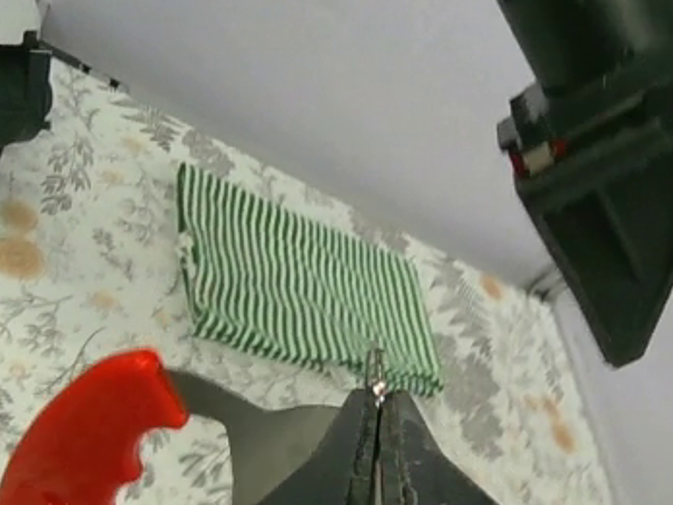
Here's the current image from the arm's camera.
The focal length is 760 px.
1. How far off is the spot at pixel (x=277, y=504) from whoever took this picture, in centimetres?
8.8 centimetres
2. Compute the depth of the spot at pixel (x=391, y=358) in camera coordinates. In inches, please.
27.8 inches
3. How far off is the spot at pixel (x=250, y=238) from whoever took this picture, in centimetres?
71.8 centimetres
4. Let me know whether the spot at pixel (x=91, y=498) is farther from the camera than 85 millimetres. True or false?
true
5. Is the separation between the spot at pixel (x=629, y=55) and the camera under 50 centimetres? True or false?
true
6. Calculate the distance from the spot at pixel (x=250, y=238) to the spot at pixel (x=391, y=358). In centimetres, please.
17.3 centimetres
